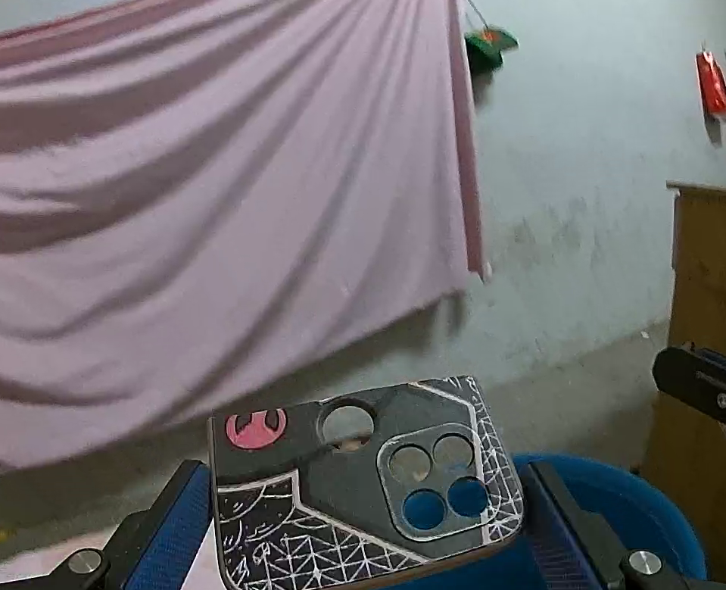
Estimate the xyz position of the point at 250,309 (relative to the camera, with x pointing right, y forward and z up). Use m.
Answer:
(-0.238, 0.970, -0.028)

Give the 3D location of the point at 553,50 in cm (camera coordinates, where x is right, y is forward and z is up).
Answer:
(63.1, 131.5, 83.8)

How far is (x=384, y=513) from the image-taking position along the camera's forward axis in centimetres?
9.4

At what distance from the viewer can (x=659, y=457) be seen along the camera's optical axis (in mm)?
705

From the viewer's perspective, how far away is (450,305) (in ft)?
4.308

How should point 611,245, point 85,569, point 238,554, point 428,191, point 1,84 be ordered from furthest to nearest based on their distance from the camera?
1. point 611,245
2. point 428,191
3. point 1,84
4. point 238,554
5. point 85,569

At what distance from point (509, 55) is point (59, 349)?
1431mm

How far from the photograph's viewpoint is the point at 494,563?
38.9 centimetres

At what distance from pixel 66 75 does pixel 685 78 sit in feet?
8.123

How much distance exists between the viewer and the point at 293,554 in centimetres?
8.8

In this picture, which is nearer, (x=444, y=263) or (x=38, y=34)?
(x=38, y=34)

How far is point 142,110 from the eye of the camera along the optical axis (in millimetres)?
837

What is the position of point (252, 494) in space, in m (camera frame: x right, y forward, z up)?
(-0.026, 0.098, -0.046)

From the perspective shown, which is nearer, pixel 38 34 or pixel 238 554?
pixel 238 554

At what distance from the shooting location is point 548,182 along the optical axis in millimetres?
1395

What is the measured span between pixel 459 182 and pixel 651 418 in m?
0.910

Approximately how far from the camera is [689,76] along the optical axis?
5.656 feet

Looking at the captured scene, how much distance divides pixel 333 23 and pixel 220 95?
33.0 cm

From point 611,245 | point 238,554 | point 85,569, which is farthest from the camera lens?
point 611,245

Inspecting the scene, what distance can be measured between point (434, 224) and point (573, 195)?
650 millimetres

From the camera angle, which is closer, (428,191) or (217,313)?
(217,313)

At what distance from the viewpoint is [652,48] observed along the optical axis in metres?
1.561

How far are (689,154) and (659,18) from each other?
686 millimetres
